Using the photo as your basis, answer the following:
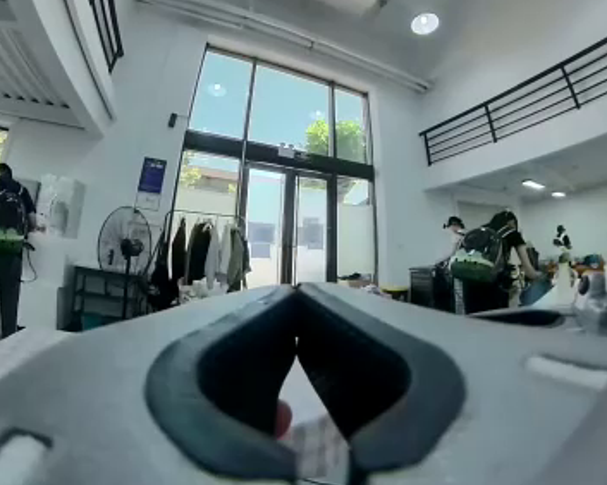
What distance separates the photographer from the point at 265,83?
12.732 ft

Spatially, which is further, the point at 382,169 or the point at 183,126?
the point at 382,169

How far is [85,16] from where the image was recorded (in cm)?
109.0

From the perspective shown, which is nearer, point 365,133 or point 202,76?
point 202,76

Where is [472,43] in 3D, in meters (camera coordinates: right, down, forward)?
(3.556, -3.726, 3.625)

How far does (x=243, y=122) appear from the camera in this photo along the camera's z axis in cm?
371.0

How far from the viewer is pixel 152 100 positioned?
9.274 feet

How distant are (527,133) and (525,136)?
0.07 m

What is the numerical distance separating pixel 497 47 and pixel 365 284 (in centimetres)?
492.8

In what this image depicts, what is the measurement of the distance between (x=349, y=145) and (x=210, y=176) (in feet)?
8.80

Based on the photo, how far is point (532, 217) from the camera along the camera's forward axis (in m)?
6.29

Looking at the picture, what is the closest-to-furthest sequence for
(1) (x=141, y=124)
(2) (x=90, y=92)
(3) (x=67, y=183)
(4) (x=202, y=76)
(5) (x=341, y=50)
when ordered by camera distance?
(2) (x=90, y=92), (3) (x=67, y=183), (1) (x=141, y=124), (4) (x=202, y=76), (5) (x=341, y=50)

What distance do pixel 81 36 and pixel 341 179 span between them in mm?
4183

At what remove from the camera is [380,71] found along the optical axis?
4.33m

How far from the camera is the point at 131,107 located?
8.895 ft

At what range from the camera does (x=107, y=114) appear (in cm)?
242.5

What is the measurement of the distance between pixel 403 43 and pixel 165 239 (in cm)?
622.6

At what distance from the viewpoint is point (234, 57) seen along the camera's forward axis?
3.59 meters

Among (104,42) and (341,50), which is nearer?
(104,42)

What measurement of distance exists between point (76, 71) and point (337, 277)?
439.3cm

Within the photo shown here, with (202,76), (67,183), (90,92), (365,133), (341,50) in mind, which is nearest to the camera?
(90,92)

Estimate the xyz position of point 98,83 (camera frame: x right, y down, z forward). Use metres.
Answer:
(-2.136, -1.469, 1.844)

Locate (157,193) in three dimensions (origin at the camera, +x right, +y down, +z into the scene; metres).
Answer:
(-1.843, -0.532, 2.954)
